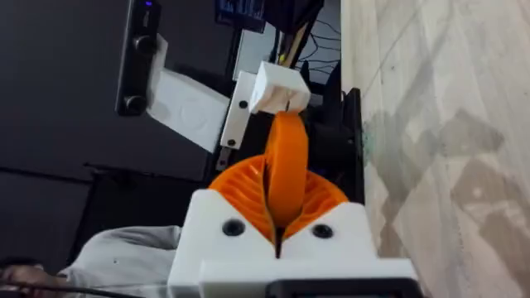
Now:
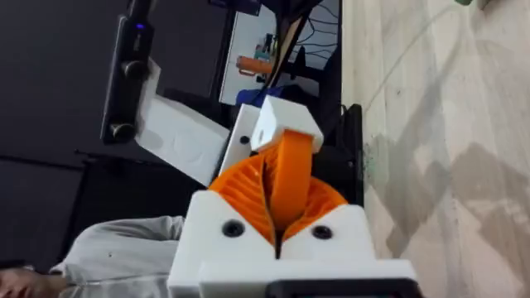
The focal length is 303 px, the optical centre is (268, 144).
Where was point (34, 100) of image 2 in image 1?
[46, 115]
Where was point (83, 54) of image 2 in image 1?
[94, 71]
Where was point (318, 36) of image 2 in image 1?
[321, 53]
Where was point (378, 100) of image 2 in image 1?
[375, 81]
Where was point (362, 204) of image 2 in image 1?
[362, 181]
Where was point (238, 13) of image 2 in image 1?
[243, 31]
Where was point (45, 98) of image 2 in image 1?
[57, 113]
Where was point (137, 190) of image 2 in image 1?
[144, 202]
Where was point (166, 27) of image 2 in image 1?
[175, 45]
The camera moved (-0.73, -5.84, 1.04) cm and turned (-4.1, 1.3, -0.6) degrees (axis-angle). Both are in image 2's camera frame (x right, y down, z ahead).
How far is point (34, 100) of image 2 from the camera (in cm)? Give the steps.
Match in image 1: (46, 115)
Lens distortion: small
Corrected for the turn = (46, 115) rotated by (4.1, -1.3, 0.6) degrees = (33, 90)
Shift in y = 90 − 100 = -10 px
Pixels from centre = 90 − 144 = -54 px
Depth = (focal length × move down − pixels from centre × move ahead) ÷ shift = (303 × (-5.84) − (-54) × 1.04) ÷ (-10) = (-1769.52 − (-56.16)) ÷ (-10) = -1713.36 ÷ (-10) = 171.3 cm
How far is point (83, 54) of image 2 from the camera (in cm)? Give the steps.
Match in image 1: (94, 71)
Lens distortion: small
Corrected for the turn = (94, 71) rotated by (4.1, -1.3, 0.6) degrees = (82, 45)
Shift in y = 45 − 54 = -9 px, too small to triangulate
Depth by eye ≈ 177.7 cm
